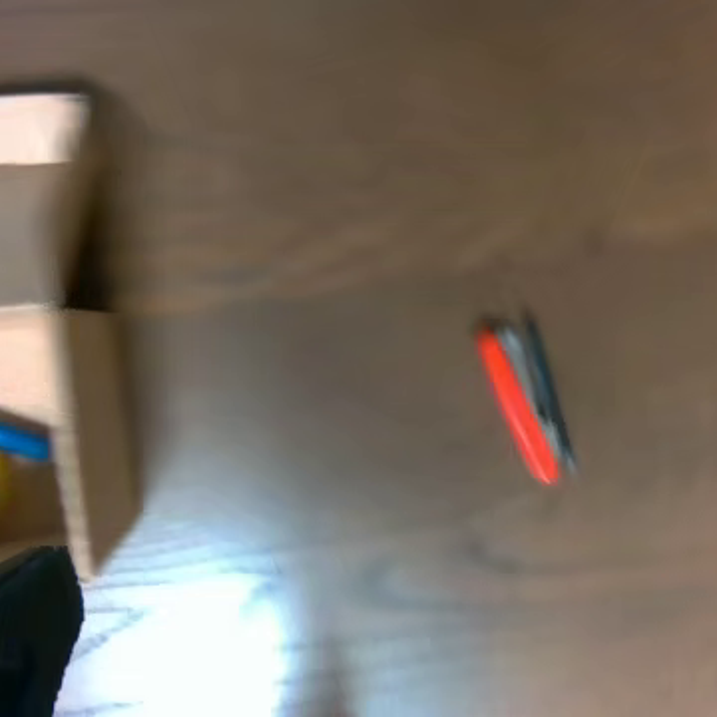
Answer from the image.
**you're the gripper. is the container at pixel 92,429 less than 40 centimetres from your fingertips? Write 1 for yes and 0 for no.**
1

**you're the gripper. is the red cutter at pixel 522,403 less than 20 centimetres from your fingertips? Write 1 for yes and 0 for no.**
0

